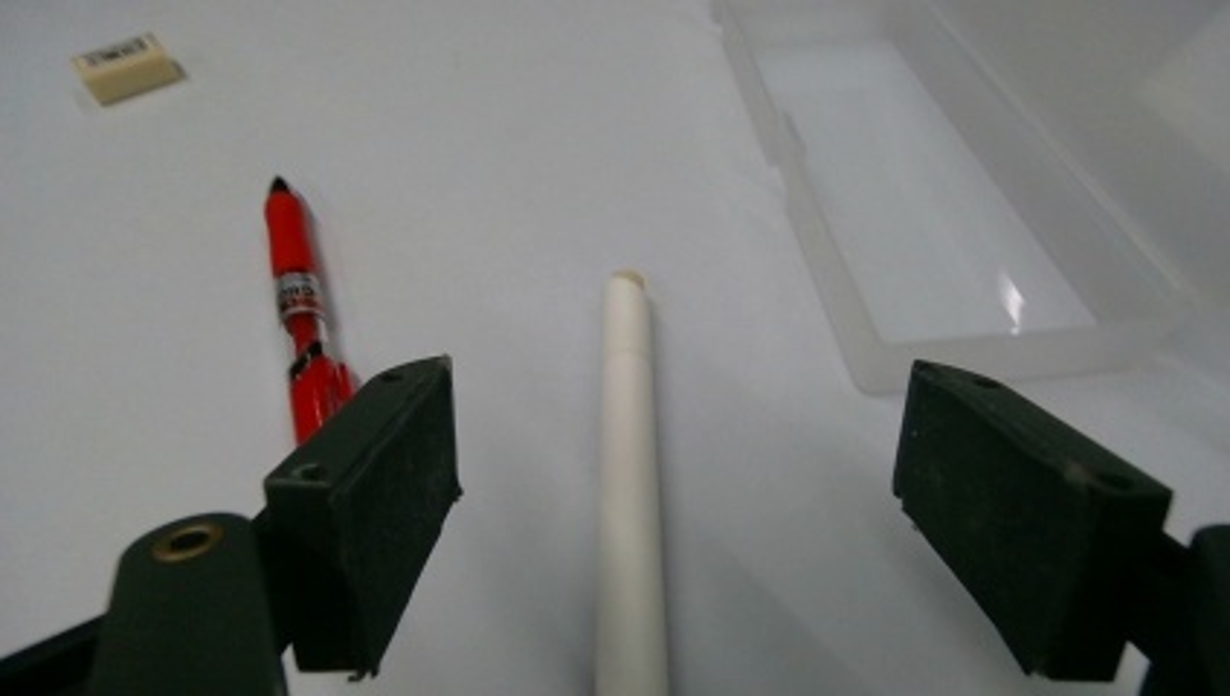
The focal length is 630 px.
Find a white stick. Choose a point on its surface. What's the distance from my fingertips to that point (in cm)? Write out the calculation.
Where the fingertips would meet: pixel (664, 384), depth: about 11.2 cm
White stick: pixel (633, 479), depth: about 13.4 cm
Forward = object depth - fingertip depth = 13.4 - 11.2 = 2.2 cm
Right of the fingertips: about -0.5 cm
Down from the fingertips: about 2.2 cm
Straight-line distance = sqrt(forward^2 + right^2 + down^2) = sqrt(2.2^2 + (-0.5)^2 + 2.2^2) = 3.2 cm
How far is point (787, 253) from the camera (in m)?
0.184
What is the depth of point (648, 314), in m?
0.167
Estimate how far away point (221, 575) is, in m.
0.056
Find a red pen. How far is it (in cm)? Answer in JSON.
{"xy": [297, 311], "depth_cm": 16.8}
